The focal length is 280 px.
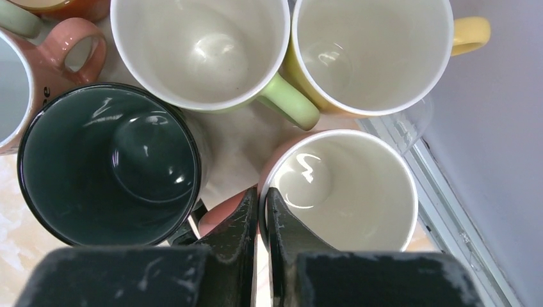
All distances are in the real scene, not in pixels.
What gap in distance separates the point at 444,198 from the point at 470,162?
51 mm

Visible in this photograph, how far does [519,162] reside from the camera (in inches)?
7.78

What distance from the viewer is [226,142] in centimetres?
23.3

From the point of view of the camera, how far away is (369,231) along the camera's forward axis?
159 millimetres

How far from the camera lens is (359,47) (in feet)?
0.662

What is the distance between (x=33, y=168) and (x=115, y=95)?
0.055m

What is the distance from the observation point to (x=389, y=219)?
0.494 ft

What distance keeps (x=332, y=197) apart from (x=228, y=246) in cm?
13.2

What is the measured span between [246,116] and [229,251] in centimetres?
17.3

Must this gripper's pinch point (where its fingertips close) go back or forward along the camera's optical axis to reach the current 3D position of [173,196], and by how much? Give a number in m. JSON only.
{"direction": "forward", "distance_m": 0.074}

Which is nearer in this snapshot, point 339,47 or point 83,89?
point 83,89

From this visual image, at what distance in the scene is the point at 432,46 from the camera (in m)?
0.142

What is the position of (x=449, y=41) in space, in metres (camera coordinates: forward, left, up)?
(0.135, -0.088, 0.056)

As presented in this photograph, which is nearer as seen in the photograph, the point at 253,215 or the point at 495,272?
the point at 253,215

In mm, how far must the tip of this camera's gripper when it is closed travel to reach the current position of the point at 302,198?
60

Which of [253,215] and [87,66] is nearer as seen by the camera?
[253,215]

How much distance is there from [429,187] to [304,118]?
18.7 cm

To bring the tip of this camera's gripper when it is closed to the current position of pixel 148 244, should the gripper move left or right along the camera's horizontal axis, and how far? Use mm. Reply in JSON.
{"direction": "left", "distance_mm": 61}

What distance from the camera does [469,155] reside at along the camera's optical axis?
0.234m

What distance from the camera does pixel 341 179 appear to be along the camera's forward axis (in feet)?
0.616

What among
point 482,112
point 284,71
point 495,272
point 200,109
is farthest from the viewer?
point 495,272

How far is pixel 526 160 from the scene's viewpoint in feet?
0.631

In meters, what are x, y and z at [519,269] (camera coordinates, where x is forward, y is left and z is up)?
(0.270, -0.244, -0.113)

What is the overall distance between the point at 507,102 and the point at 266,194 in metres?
0.173

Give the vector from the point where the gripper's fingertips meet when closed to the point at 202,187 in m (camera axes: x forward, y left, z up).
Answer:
(0.002, 0.034, 0.003)

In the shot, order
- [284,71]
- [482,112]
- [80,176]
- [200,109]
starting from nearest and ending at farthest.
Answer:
1. [200,109]
2. [284,71]
3. [80,176]
4. [482,112]

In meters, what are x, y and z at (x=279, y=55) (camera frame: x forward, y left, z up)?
(0.130, -0.004, 0.047)
